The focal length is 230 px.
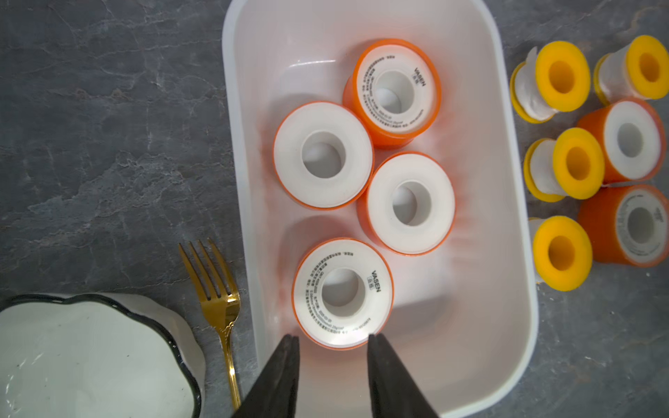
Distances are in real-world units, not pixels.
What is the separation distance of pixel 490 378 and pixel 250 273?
0.502 ft

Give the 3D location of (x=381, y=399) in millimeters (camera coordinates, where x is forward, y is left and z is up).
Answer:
(74, -16, -56)

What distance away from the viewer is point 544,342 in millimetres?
217

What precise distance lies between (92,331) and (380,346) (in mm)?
186

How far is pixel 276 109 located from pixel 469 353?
0.216 meters

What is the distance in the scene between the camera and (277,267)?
0.171 metres

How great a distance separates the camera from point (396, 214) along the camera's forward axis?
19.2 centimetres

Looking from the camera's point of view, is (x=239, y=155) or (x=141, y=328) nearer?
(x=239, y=155)

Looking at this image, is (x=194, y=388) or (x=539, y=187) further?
(x=539, y=187)

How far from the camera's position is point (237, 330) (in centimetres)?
17.4

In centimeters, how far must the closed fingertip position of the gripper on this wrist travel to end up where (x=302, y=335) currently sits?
9.4

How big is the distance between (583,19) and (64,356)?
51.4cm

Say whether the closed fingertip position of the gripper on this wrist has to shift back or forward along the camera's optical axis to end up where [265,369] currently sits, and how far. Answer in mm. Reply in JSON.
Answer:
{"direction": "back", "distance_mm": 23}

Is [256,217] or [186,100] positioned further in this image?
[186,100]

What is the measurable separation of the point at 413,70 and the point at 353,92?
0.053 metres

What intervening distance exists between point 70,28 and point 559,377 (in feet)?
1.580

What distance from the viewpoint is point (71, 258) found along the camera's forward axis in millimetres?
160

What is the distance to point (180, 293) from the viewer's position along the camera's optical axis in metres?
0.169

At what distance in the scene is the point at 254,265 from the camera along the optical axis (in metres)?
0.116

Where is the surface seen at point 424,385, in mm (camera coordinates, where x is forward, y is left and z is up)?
(147, -58, -103)

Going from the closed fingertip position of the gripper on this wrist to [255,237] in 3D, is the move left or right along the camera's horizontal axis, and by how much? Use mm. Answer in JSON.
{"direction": "left", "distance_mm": 39}

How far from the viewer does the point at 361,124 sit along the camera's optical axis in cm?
16.5

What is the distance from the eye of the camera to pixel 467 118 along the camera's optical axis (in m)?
0.167

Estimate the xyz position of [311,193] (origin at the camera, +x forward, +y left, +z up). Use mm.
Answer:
(158, 14, 11)

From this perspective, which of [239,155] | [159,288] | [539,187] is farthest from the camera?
[539,187]

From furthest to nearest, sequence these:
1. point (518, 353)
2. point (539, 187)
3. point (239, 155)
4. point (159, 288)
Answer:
point (539, 187)
point (159, 288)
point (518, 353)
point (239, 155)

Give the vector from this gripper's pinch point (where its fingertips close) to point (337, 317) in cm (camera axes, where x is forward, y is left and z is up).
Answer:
(6.3, -0.4, -1.6)
